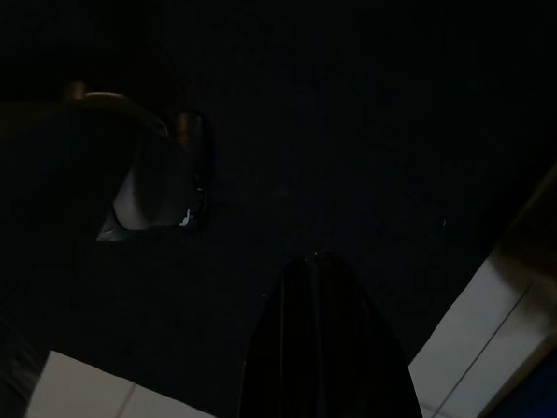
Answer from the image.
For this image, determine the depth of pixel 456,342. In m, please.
about 0.687 metres

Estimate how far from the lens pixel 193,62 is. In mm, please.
about 567 millimetres

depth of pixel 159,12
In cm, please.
about 55.3 centimetres

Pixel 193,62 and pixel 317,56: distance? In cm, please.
about 18.6 centimetres

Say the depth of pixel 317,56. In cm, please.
about 56.5 centimetres

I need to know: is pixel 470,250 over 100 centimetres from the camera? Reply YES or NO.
NO

